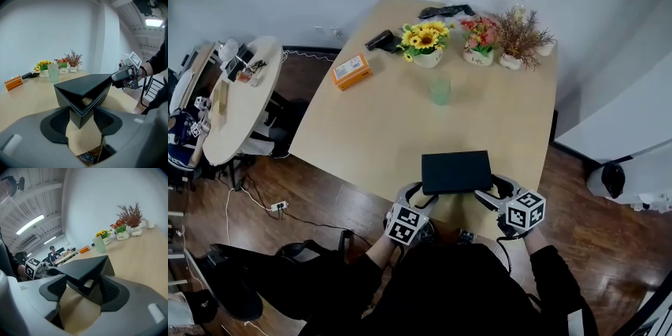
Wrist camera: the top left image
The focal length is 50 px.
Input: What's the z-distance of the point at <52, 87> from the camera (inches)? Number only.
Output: 11.2
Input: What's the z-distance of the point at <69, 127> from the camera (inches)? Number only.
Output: 4.5
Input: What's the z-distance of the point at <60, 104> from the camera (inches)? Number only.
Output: 5.0
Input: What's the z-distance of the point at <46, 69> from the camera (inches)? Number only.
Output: 15.7
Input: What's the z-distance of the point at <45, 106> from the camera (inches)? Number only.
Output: 6.2
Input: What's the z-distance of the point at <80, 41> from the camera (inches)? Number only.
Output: 30.0
